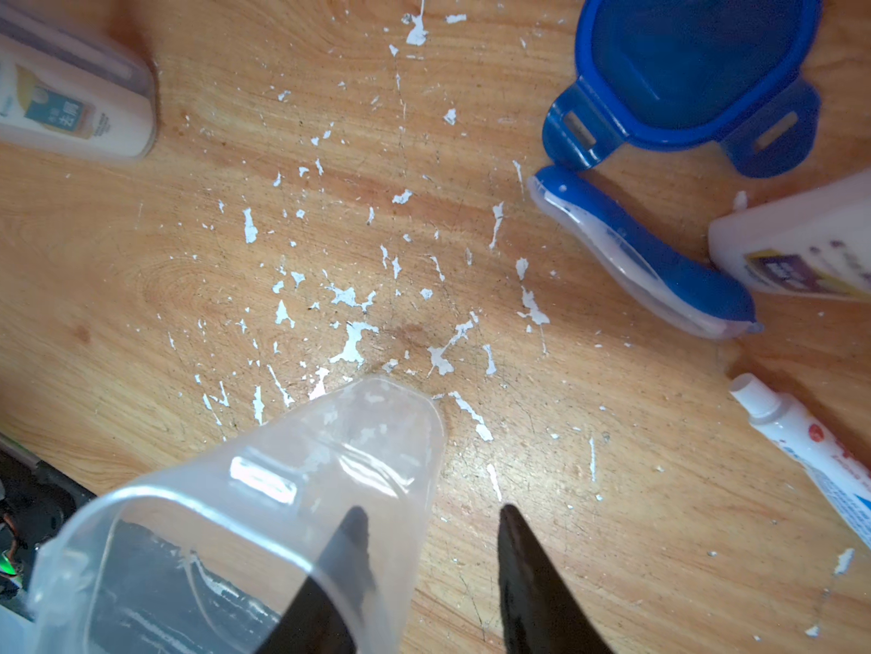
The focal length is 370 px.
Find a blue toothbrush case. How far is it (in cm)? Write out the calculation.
Pixel: (642, 261)
Edges: (528, 184), (747, 332)
Apparent size = sqrt((747 - 528)**2 + (332 - 184)**2) = 264 px
Real size ~ 10.8 cm
Distance = focal length * real size / apparent size = 370 * 10.8 / 264 = 15.1 cm
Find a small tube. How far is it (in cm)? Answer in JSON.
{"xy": [851, 486], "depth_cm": 13.8}
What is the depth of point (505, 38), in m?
0.176
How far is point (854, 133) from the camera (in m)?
0.143
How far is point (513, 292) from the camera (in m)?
0.185
